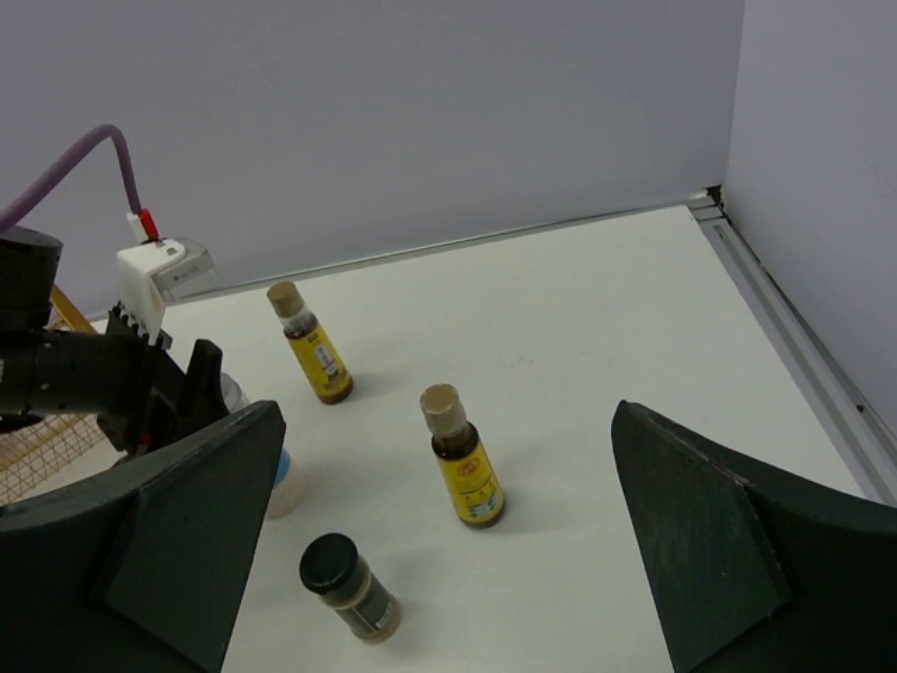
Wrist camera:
the dark jar breadth ... 3.5 centimeters.
camera range to the dark jar ... 36.1 centimeters.
